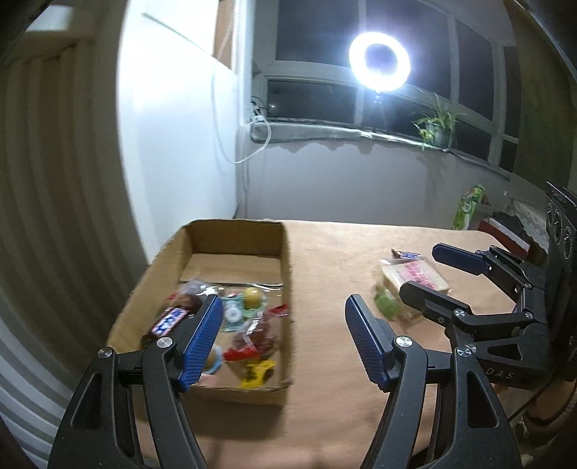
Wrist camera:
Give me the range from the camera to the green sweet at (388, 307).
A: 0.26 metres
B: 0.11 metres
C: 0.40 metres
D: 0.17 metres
A: 0.26 metres
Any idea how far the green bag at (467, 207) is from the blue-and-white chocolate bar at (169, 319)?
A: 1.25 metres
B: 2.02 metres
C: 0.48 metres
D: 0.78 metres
A: 1.25 metres
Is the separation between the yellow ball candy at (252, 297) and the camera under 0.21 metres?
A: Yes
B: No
B: No
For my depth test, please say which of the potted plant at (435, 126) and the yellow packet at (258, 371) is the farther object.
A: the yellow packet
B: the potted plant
B: the potted plant
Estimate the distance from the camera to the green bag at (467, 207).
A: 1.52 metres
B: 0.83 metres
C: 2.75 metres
B: 0.83 metres
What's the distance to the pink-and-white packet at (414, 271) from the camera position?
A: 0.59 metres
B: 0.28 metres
B: 0.28 metres
